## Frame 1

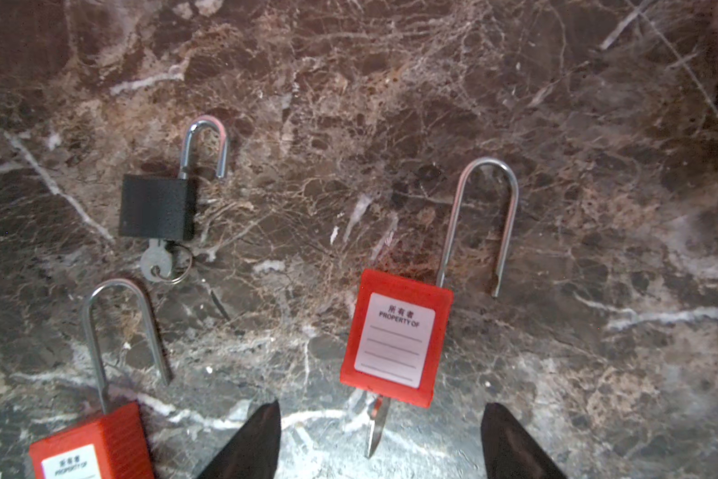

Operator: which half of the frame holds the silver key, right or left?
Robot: left
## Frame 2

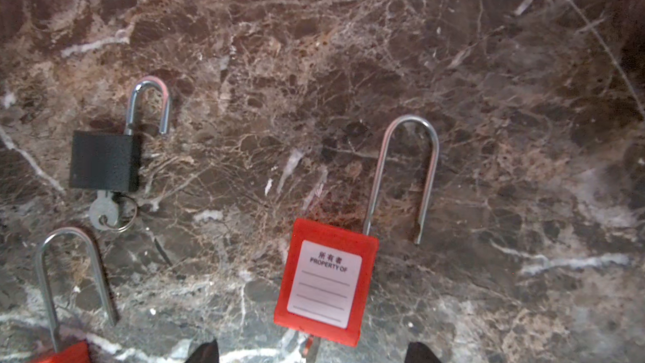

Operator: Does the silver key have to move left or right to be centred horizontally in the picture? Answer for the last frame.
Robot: right
